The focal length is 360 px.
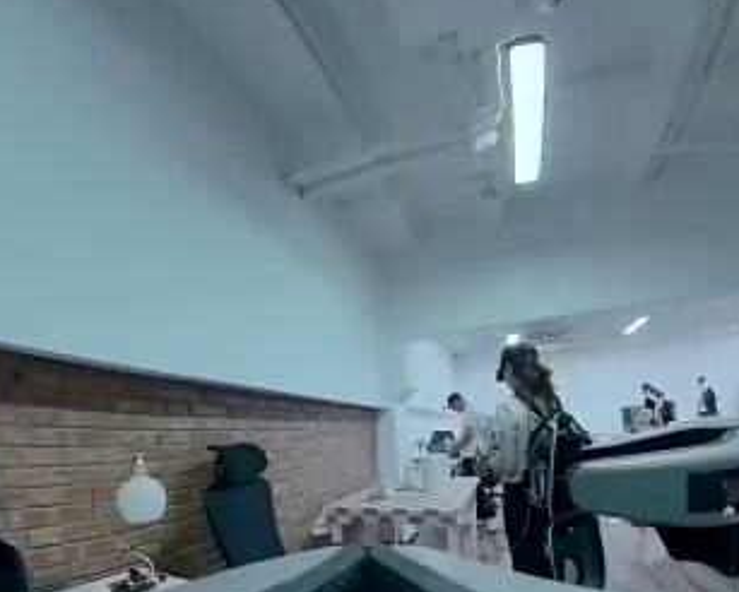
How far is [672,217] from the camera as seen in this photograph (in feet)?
10.075

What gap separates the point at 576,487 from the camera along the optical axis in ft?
0.495

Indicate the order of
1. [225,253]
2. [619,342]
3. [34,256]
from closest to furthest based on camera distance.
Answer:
[34,256]
[225,253]
[619,342]

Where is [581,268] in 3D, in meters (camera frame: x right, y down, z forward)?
(2.029, -0.320, 3.245)

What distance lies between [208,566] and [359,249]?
284.4 cm

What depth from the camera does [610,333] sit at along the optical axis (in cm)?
518.1

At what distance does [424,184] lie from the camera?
9.643 ft

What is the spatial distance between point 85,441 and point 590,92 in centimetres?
348.2

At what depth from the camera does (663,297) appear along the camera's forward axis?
2.906 metres

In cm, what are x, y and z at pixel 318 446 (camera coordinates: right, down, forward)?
(-33.8, 99.3, 223.0)

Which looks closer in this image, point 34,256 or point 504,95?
point 34,256

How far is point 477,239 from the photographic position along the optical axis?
3684 millimetres

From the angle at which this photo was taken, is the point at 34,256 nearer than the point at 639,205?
Yes

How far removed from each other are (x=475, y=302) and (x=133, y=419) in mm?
3079

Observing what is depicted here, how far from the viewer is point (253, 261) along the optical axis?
1.802 m

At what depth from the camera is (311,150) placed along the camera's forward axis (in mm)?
2510

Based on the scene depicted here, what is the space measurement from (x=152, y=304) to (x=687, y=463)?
1.357 m

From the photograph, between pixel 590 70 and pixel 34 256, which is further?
pixel 590 70

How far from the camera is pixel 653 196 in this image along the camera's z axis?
3199mm

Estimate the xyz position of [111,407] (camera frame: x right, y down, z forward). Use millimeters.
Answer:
(-863, 344, 1005)

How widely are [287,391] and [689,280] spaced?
12.177ft

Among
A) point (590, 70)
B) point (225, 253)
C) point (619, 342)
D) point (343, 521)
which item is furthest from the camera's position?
point (619, 342)

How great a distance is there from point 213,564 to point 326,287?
1.840m
